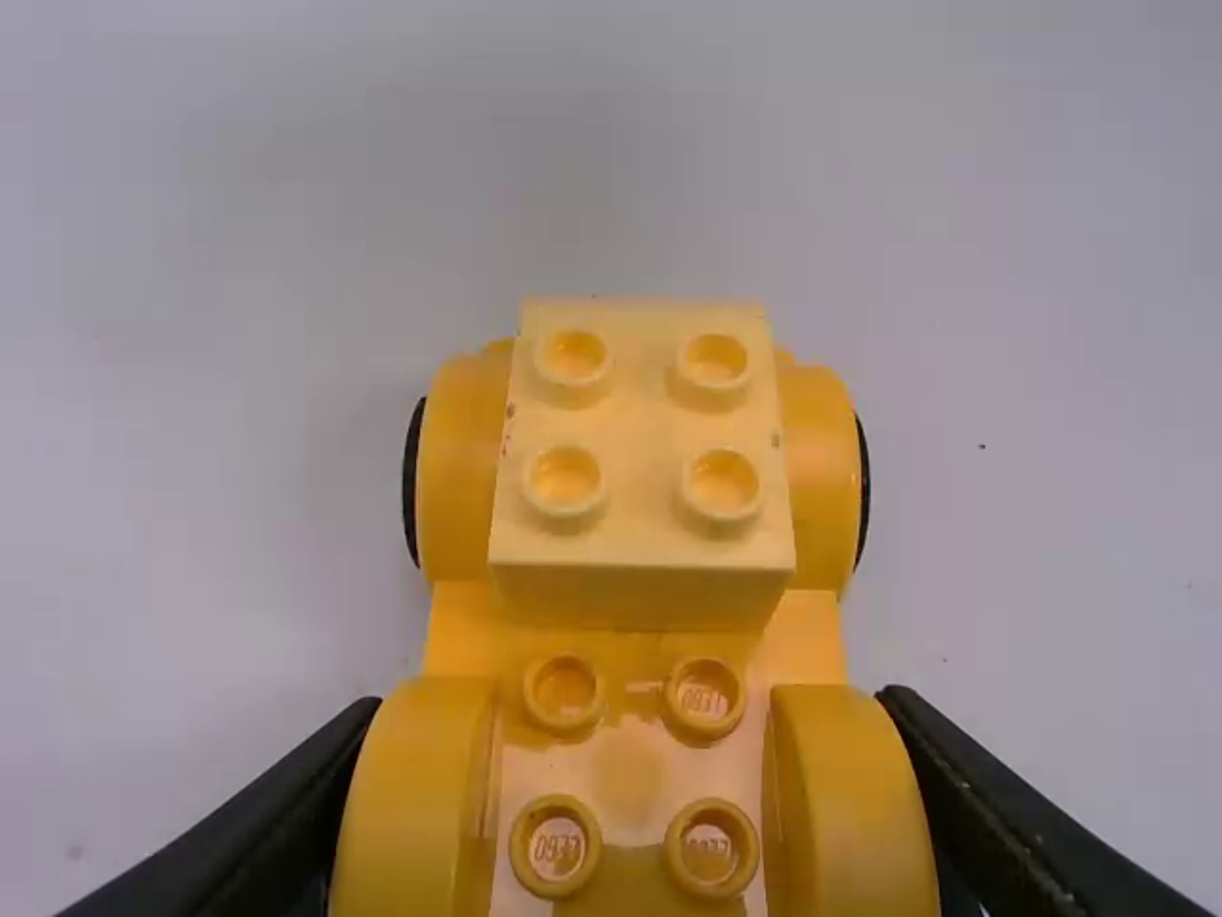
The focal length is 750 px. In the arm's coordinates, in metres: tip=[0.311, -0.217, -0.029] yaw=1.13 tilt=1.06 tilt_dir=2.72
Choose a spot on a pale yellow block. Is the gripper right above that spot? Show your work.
Pale yellow block: pixel (640, 440)
Where the gripper would land: (631, 736)
Error right in the image: about 0.002 m
Error up in the image: about 0.024 m
Image right, in the arm's axes = (cos(yaw), sin(yaw)) = (cos(1.13), sin(1.13)) = (0.427, 0.904)
Image up, in the arm's axes = (-sin(yaw), cos(yaw)) = (-0.904, 0.427)
Move = error right * image right + error up * image up = 0.002 * (0.427, 0.904) + 0.024 * (-0.904, 0.427) = (-0.021, 0.012) m
Target = tip + move = (0.311, -0.217) + (-0.021, 0.012) = (0.290, -0.205) m
Length of the move = sqrt((-0.021)^2 + 0.012^2) = 0.024 m
Lined up (within 0.02 m)? 0.024 >= 0.02, so no
